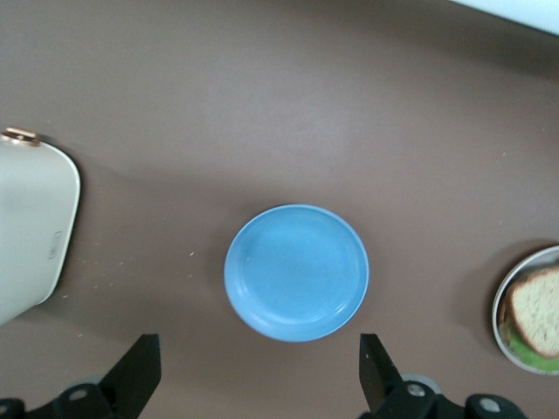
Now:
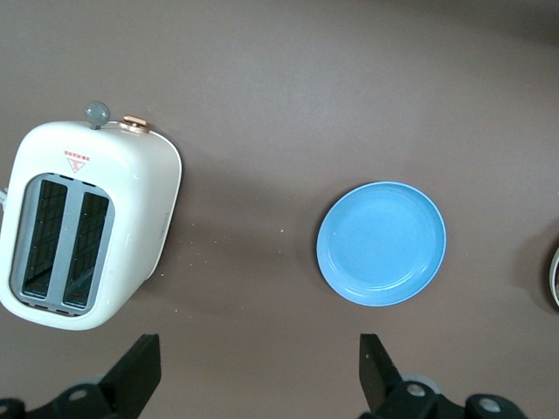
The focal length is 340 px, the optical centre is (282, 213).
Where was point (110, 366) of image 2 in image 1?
[8, 393]
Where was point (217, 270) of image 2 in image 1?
[123, 293]
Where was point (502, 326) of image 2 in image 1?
[442, 368]
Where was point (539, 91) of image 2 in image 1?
[473, 111]
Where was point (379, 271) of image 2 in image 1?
[298, 301]
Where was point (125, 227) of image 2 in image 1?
out of view
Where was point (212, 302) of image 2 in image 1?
[119, 327]
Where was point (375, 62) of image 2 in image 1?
[289, 76]
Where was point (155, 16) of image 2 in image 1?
[53, 23]
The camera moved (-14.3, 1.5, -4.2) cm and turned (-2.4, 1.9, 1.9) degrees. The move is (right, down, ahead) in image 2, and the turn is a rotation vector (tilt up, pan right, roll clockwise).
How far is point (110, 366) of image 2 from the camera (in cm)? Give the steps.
Same point in image 1: (8, 393)
Lens distortion: small
Corrected for the turn = (8, 393) rotated by (2.4, -1.9, -1.9) degrees = (1, 389)
Disparity in x = 1 − 110 = -109 px
Pixels from centre = 1 − 282 = -281 px
Depth = (focal length × move right − pixels from centre × move ahead) ÷ disparity = (340 × (-14.3) − (-281) × (-4.2)) ÷ (-109) = (-4862 − 1180.2) ÷ (-109) = -6042.2 ÷ (-109) = 55.4 cm
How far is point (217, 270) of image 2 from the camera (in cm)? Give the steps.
Same point in image 1: (123, 293)
Lens distortion: small
Corrected for the turn = (123, 293) rotated by (2.4, -1.9, -1.9) degrees = (113, 285)
Disparity in x = 113 − 217 = -104 px
Pixels from centre = 113 − 282 = -169 px
Depth = (focal length × move right − pixels from centre × move ahead) ÷ disparity = (340 × (-14.3) − (-169) × (-4.2)) ÷ (-104) = (-4862 − 709.8) ÷ (-104) = -5571.8 ÷ (-104) = 53.6 cm
